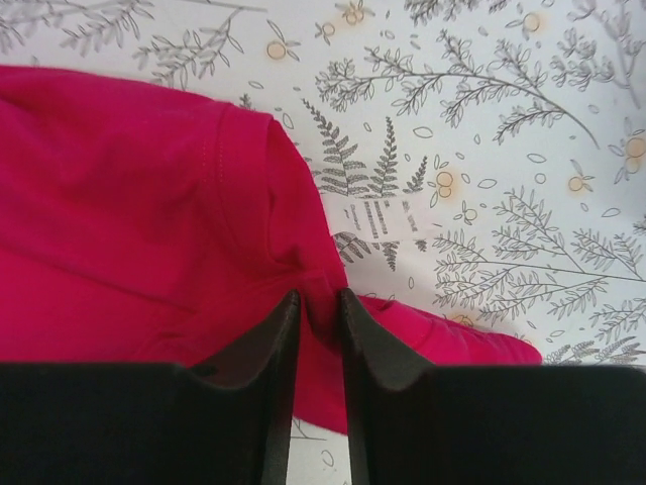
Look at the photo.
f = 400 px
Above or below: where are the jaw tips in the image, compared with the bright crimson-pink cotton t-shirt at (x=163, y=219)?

below

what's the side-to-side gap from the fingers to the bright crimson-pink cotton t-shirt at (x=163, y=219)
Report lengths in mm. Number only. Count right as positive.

-70

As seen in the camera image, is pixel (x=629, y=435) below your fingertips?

yes

